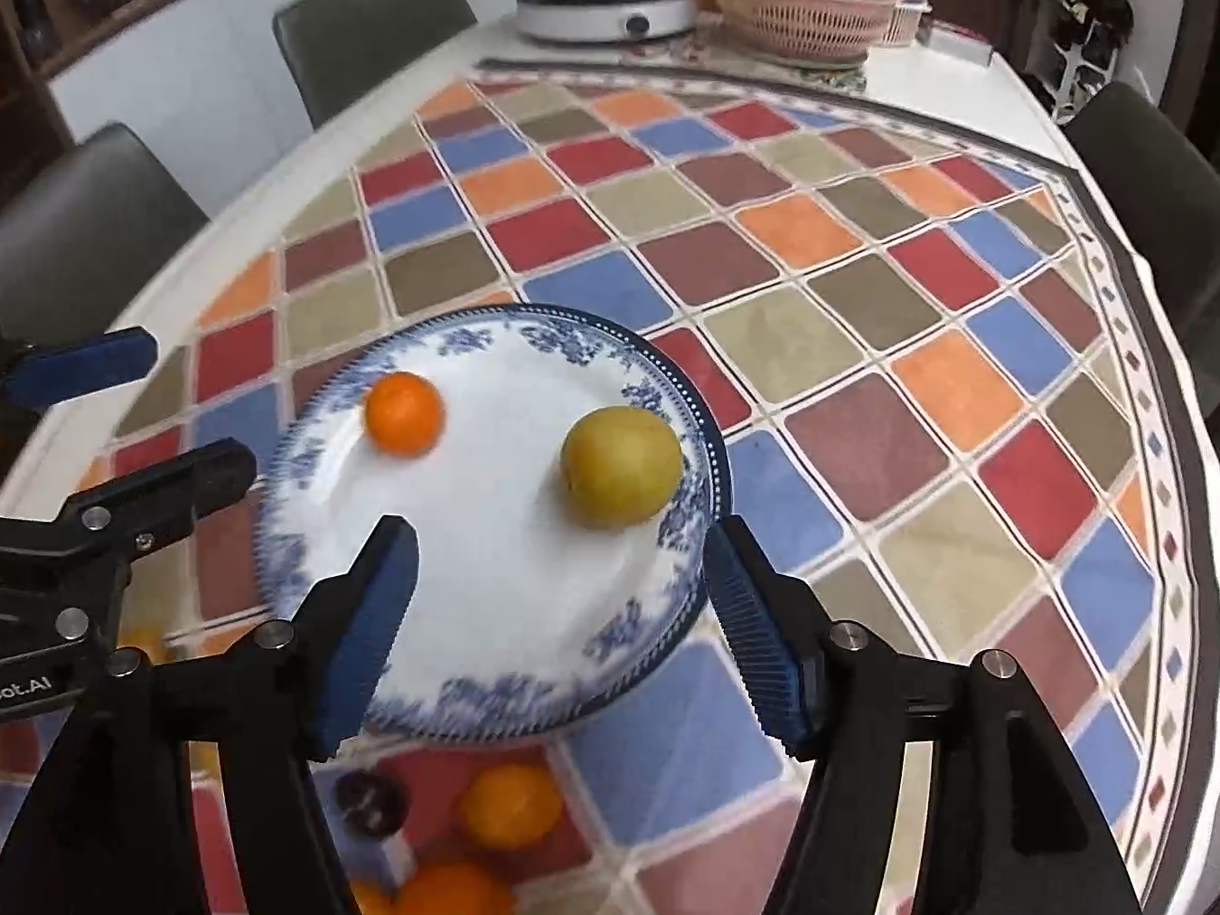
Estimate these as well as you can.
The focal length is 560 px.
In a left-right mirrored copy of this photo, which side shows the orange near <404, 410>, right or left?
right

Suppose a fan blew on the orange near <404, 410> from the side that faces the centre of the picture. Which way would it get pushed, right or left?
left

